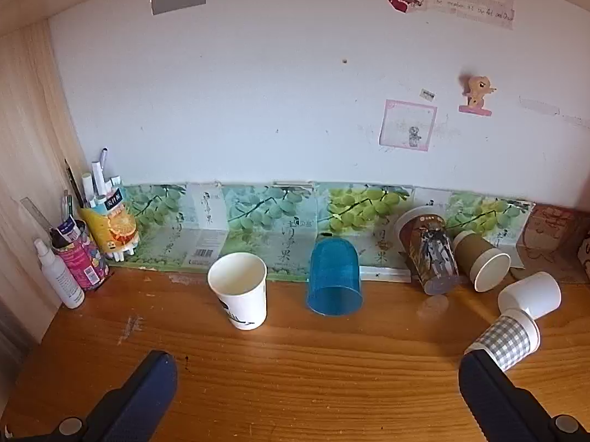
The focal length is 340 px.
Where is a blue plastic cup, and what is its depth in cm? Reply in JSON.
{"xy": [333, 279], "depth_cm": 42.8}
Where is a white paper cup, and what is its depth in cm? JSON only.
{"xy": [236, 277], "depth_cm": 42.6}
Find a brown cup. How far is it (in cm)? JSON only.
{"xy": [422, 234], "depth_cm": 47.3}
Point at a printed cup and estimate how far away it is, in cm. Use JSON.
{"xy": [510, 339], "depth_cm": 34.8}
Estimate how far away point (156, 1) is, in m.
0.322
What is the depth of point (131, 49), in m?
0.369
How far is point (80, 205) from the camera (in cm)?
45.6
